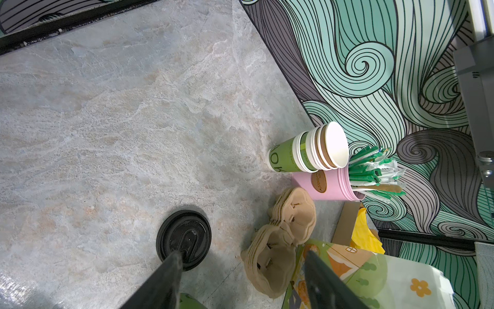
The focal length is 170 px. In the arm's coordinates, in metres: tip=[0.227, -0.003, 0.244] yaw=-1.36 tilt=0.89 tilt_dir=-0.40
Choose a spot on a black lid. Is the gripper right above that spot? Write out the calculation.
Black lid: pixel (184, 234)
Spot straight below the gripper: (156, 220)
Gap right in the picture: about 0.038 m
Gap up in the picture: about -0.020 m
Picture right, in the arm's axes = (cos(yaw), sin(yaw)) = (cos(-1.36), sin(-1.36)) = (0.209, -0.978)
Picture up, in the arm's axes = (-sin(yaw), cos(yaw)) = (0.978, 0.209)
Move = gap right * picture right + gap up * picture up = 0.038 * (0.209, -0.978) + (-0.020) * (0.978, 0.209) = (-0.012, -0.041) m
Goal = tip + move = (0.227, -0.003) + (-0.012, -0.041) = (0.215, -0.044) m
Distance to move = sqrt((-0.012)^2 + (-0.041)^2) = 0.043 m
Lined up (within 0.02 m)? 0.043 >= 0.02, so no
